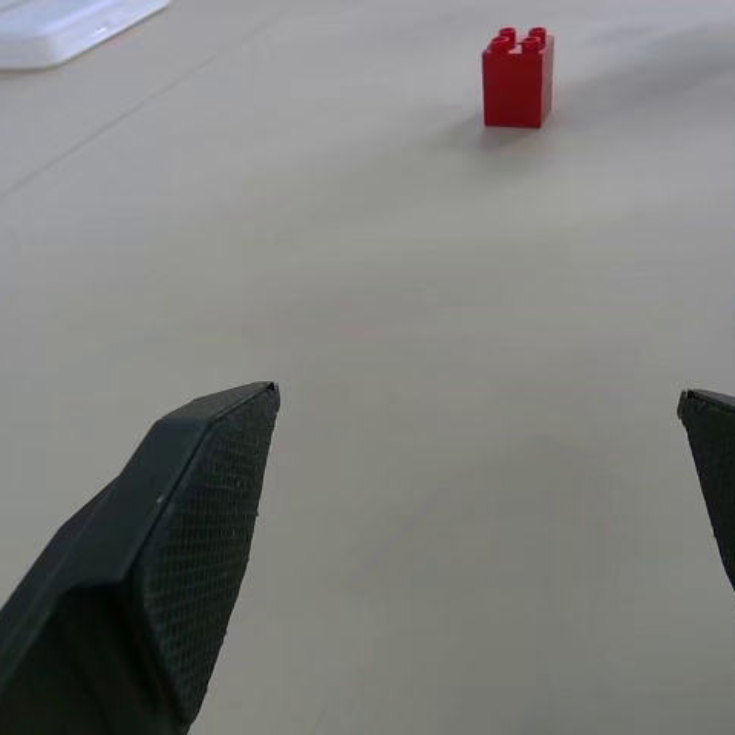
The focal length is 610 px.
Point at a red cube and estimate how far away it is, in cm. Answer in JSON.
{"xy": [518, 77], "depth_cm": 30.9}
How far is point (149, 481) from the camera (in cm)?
6.5
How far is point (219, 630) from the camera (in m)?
0.073
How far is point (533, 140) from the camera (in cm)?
31.2
